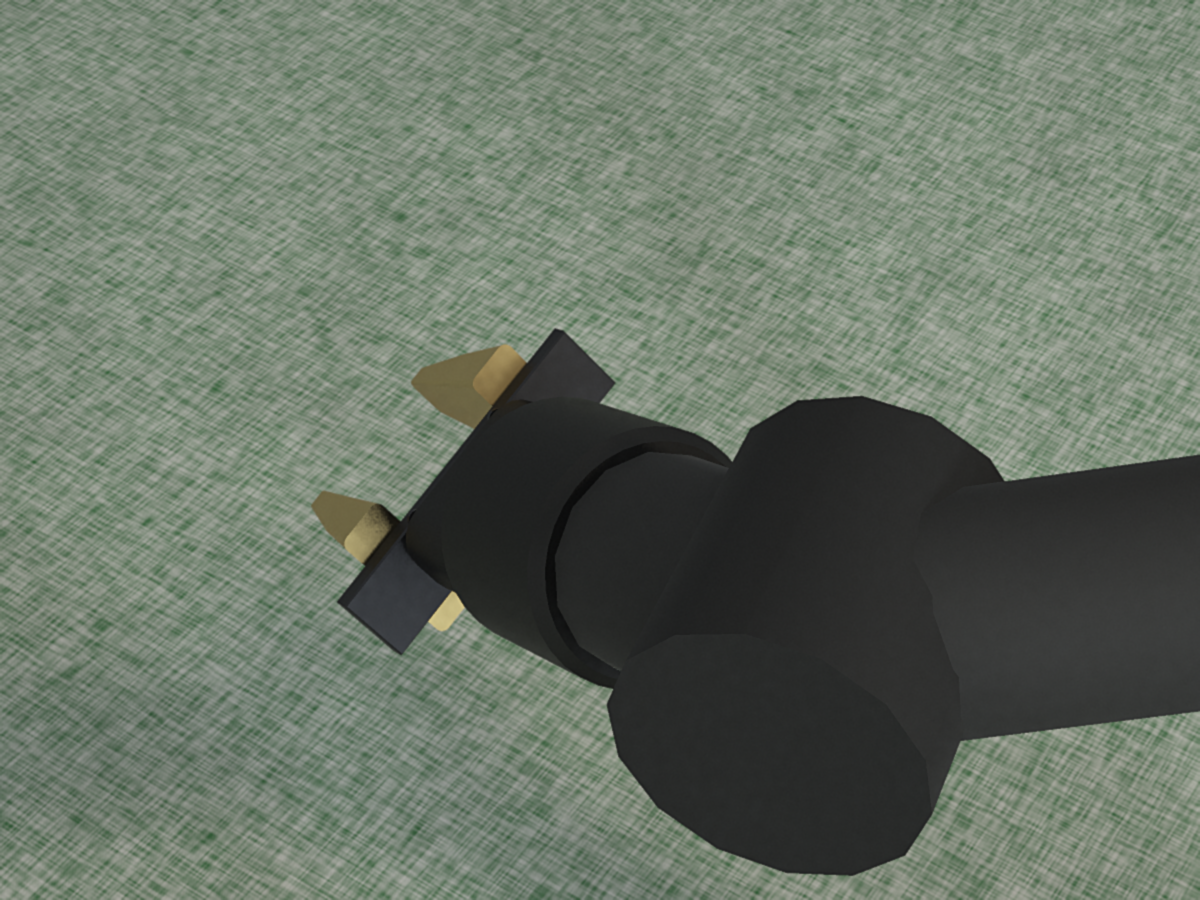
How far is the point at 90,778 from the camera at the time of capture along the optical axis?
1.063m

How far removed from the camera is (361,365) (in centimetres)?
126.5

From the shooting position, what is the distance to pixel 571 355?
2.139 ft

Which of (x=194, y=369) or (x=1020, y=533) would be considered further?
(x=194, y=369)

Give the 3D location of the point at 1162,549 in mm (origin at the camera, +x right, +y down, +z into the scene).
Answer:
(110, 19, 479)

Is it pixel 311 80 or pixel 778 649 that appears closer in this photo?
pixel 778 649

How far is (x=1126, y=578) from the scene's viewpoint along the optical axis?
18.84 inches

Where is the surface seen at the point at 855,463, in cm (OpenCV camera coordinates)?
(5.2, 0.3, 50.1)

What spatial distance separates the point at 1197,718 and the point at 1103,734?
46 millimetres

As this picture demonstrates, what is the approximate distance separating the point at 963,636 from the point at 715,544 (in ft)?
0.173

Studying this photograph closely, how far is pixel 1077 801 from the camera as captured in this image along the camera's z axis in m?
1.074

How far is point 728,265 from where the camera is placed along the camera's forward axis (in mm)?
1335

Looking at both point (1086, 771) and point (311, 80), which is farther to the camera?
point (311, 80)

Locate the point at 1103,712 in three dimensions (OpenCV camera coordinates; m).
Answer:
(0.101, 0.053, 0.492)

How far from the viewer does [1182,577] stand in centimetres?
47.7

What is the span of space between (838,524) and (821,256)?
0.868 metres

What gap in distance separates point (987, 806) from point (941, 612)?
1.997 feet

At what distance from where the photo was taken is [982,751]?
1093mm

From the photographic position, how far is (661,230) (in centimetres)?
135.5

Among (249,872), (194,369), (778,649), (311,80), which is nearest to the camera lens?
(778,649)

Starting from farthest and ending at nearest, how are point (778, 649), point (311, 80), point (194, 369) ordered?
point (311, 80)
point (194, 369)
point (778, 649)

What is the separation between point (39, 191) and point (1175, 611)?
99.4 cm

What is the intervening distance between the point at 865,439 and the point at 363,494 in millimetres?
711
